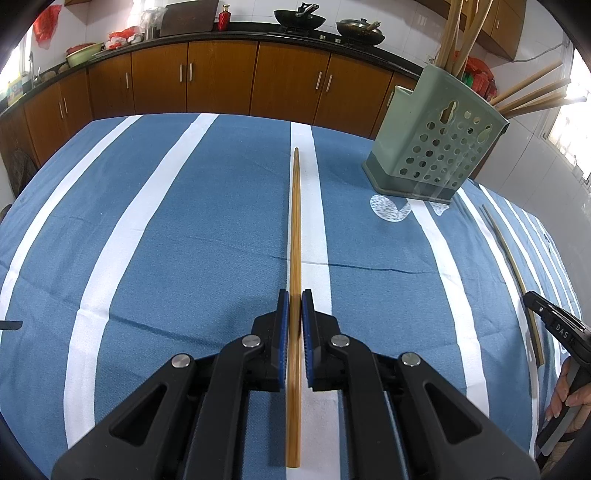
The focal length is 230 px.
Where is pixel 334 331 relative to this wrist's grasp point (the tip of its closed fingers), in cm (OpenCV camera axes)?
(1.6, 0.2, -4.5)

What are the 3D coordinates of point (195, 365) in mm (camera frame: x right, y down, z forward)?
(-32, 41, 61)

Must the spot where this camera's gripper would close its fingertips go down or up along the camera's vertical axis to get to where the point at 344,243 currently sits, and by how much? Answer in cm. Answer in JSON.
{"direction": "up", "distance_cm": 3.2}

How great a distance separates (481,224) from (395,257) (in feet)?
0.675

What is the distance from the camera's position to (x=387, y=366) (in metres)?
0.067

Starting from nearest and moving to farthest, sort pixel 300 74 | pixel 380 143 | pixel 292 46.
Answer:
pixel 380 143 < pixel 292 46 < pixel 300 74

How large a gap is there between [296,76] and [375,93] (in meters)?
0.470

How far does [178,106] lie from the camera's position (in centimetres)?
104.7

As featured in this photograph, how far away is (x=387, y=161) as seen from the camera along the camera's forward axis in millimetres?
207

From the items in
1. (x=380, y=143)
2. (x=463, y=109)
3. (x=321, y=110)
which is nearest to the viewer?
(x=463, y=109)

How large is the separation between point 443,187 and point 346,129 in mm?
1218

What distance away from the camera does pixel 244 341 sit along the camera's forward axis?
2.96 inches

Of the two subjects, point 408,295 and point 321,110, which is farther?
point 321,110

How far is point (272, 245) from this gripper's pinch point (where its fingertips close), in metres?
0.042

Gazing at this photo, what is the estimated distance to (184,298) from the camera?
118mm

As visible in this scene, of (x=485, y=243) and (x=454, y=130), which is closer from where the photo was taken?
(x=454, y=130)

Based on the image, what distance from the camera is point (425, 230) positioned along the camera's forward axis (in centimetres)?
20.3

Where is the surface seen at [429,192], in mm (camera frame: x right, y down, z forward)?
(159, -56, 232)

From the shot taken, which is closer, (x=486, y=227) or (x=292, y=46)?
(x=486, y=227)

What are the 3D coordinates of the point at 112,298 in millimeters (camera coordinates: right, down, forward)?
(-112, 36, 103)

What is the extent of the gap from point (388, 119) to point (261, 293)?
20.2 centimetres

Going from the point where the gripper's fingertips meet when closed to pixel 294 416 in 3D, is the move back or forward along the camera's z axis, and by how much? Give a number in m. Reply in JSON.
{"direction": "back", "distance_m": 0.044}

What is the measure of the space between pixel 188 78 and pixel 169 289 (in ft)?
4.351

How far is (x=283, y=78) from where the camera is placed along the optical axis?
100.4cm

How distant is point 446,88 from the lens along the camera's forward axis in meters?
0.125

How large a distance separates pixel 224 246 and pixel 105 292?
89mm

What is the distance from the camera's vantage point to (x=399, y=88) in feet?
0.547
